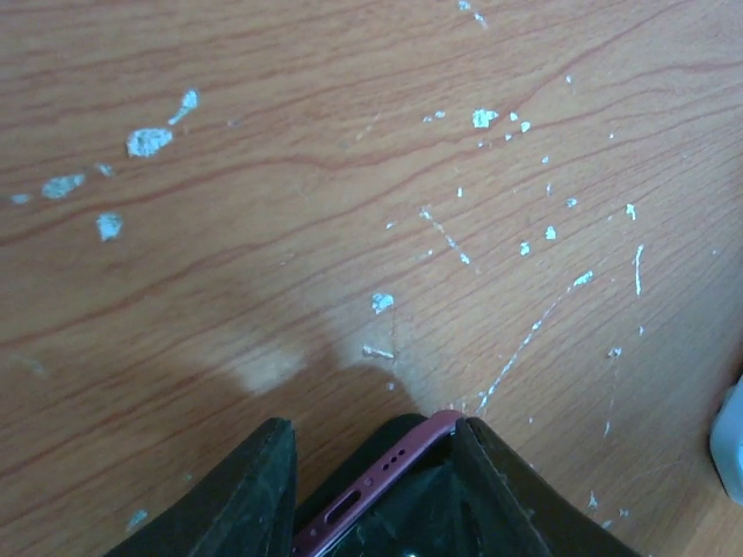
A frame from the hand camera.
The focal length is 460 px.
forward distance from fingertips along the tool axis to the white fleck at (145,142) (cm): 1.0
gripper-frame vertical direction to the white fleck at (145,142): up
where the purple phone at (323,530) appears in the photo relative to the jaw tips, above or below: below
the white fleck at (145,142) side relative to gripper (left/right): left
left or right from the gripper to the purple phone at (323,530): left
